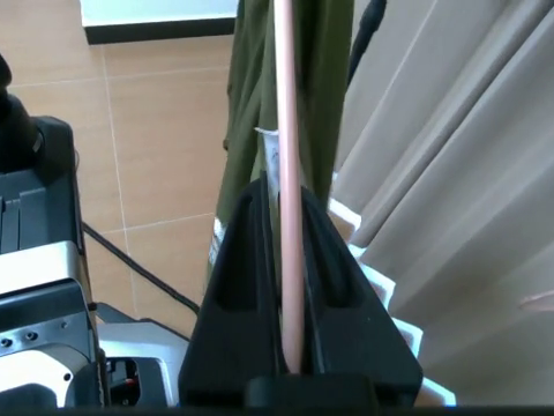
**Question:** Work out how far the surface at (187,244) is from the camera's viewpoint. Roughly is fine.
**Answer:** About 1.2 m from the camera.

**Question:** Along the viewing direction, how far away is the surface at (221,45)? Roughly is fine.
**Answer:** I'd say 1.7 m.

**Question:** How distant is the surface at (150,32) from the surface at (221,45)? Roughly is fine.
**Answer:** About 0.3 m, straight-line.

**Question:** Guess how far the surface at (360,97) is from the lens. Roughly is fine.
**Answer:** That's 1.1 m.

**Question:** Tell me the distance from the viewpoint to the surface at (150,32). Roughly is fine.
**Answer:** The depth is 1.7 m.

